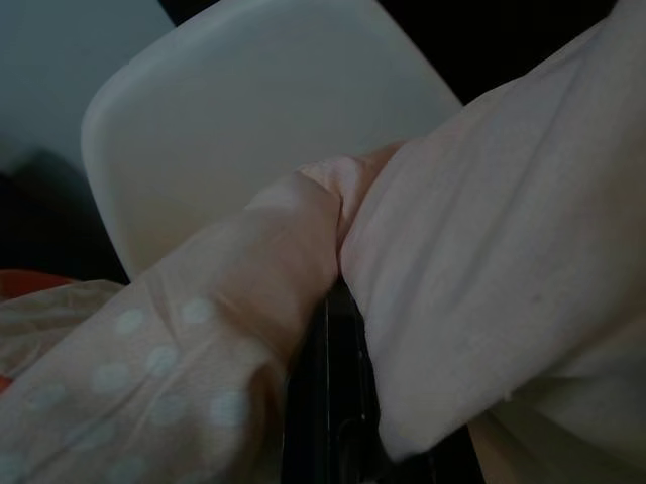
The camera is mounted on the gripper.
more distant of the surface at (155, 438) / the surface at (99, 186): the surface at (99, 186)
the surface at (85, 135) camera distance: 32.9 centimeters
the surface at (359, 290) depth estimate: 8.3 centimeters
